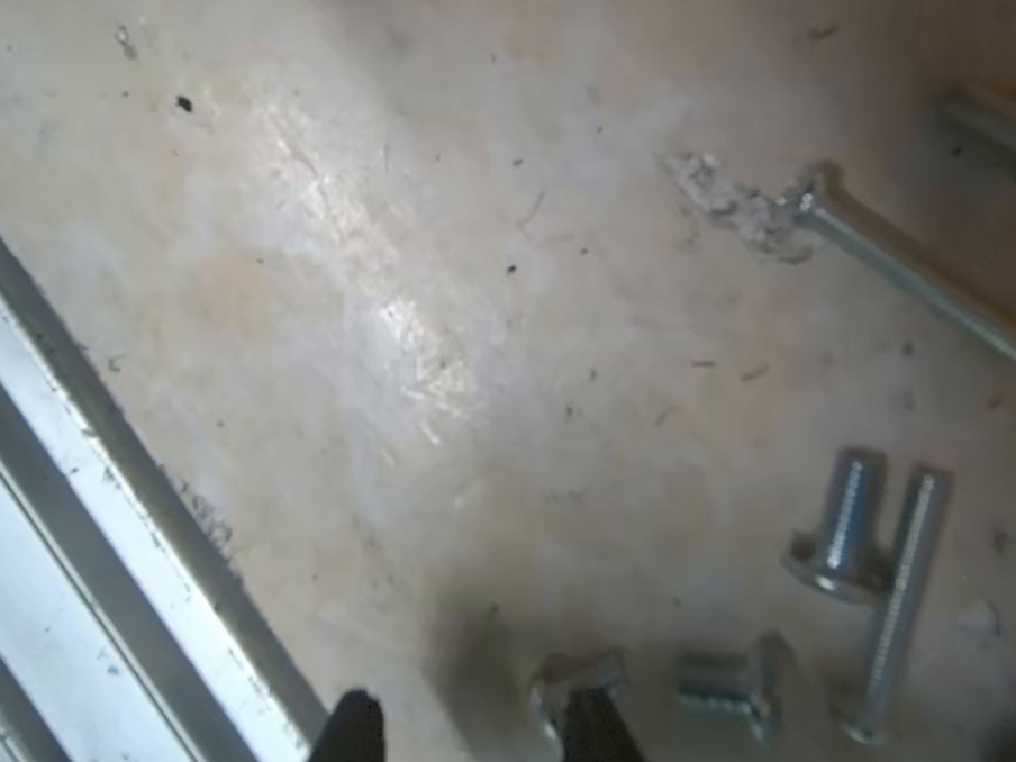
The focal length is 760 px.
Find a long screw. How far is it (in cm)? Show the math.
Location: (863, 714)
Edges: (857, 740), (938, 471)
Apparent size = sqrt((938 - 857)**2 + (740 - 471)**2) = 281 px
Actual size ~ 3.6 cm
Depth = focal length * actual size / apparent size = 760 * 3.6 / 281 = 9.7 cm
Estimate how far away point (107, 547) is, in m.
0.12
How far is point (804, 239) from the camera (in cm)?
9.4
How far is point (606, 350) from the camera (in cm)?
10.0
